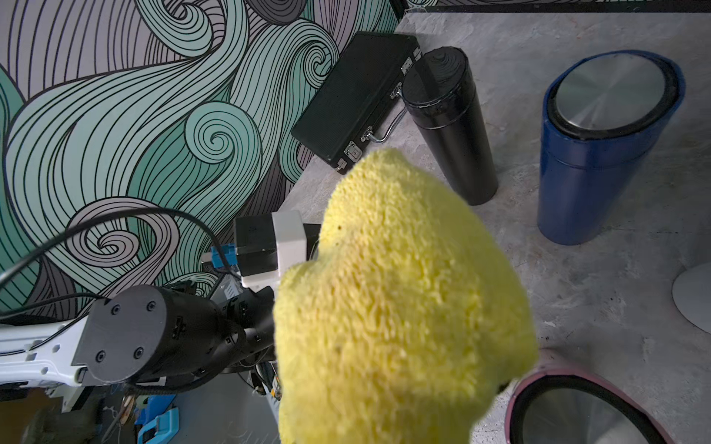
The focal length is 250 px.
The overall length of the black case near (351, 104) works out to 11.7 in.
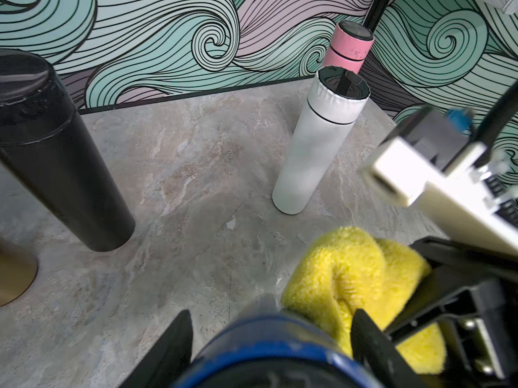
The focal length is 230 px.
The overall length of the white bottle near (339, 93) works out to 9.0 in.
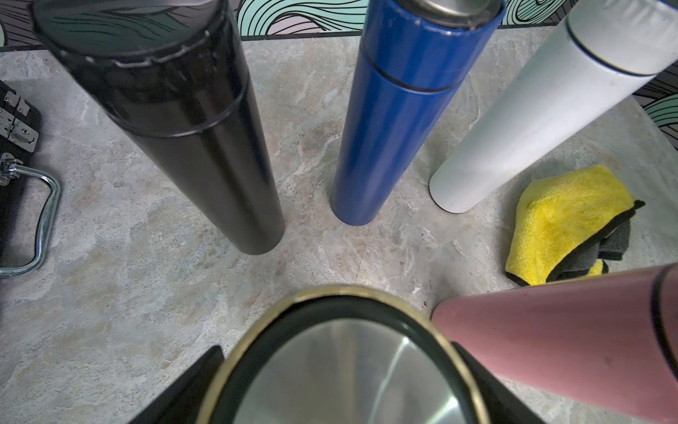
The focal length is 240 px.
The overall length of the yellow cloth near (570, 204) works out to 6.3 in.
